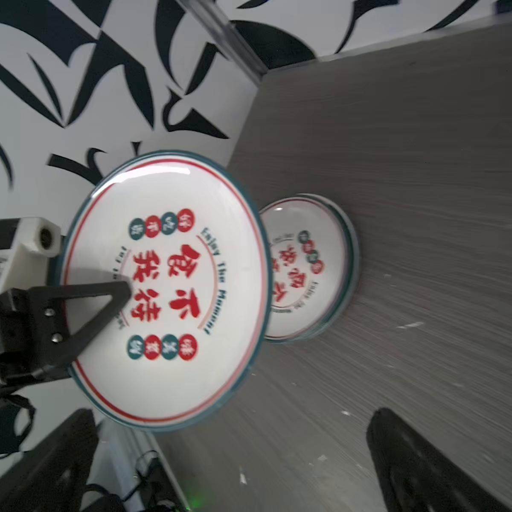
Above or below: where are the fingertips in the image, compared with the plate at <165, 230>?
below

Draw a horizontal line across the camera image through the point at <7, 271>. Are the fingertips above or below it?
below

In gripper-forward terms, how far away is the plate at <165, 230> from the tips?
0.167 metres

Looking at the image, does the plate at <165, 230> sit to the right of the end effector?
no

